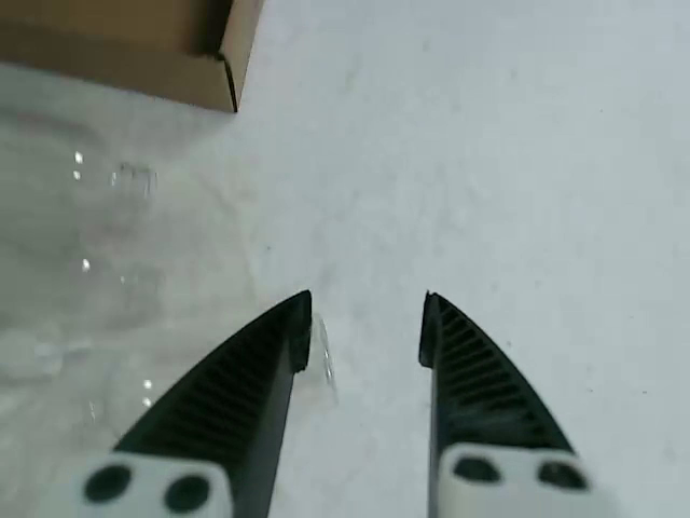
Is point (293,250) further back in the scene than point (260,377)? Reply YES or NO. YES
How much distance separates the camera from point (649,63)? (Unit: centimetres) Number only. 30.8
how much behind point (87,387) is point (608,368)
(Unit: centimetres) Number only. 3.7
